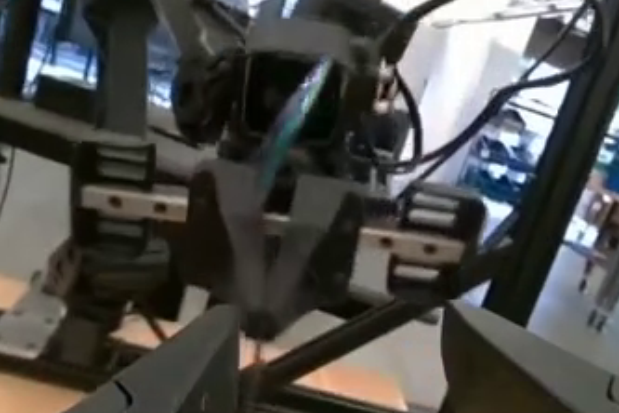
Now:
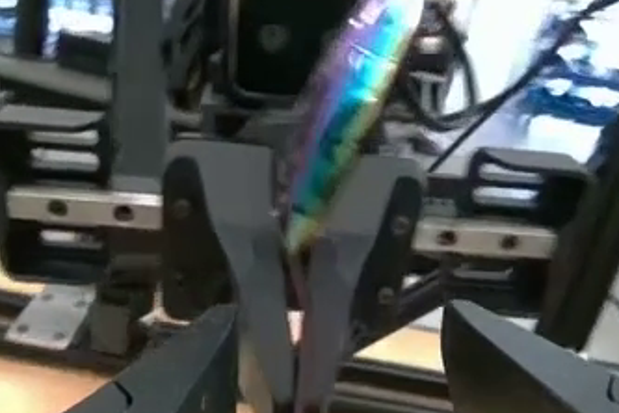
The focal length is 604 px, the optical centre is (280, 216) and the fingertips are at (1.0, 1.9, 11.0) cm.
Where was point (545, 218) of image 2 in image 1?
[457, 233]
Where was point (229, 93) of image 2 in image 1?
[239, 132]
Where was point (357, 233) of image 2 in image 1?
[318, 229]
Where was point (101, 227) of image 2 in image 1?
[143, 219]
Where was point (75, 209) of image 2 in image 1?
[127, 203]
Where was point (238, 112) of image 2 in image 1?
[244, 145]
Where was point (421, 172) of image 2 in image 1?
[366, 192]
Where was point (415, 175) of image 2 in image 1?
[359, 192]
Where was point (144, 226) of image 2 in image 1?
[175, 218]
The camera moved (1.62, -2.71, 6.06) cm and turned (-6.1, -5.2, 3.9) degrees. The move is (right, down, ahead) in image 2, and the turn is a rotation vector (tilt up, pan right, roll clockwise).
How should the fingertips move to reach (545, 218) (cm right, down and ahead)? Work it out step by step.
Same point in image 1: (457, 233)
Lens distortion: small
Corrected for the turn = (457, 233) rotated by (6.1, 5.2, -3.9) degrees = (518, 154)
Shift in y = 154 − 218 = -64 px
Pixels from centre = 154 − 216 = -62 px
Depth = (focal length × move down − pixels from centre × move ahead) ÷ shift = (604 × (-2.71) − (-62) × 6.06) ÷ (-64) = (-1636.84 − (-375.72)) ÷ (-64) = -1261.12 ÷ (-64) = 19.7 cm
Right of the camera = (x − centre x) × depth ÷ focal length = (545 − 280) × 19.7 ÷ 604 = 8.6 cm
Down from the camera = (y − centre y) × depth ÷ focal length = (218 − 216) × 19.7 ÷ 604 = 0.1 cm
Offset = (right, down, depth) − fingertips = (8.6, 0.1, 19.7) − (1.0, 1.9, 11.0) = (7.6, -1.8, 8.7) cm
Between the fingers? no
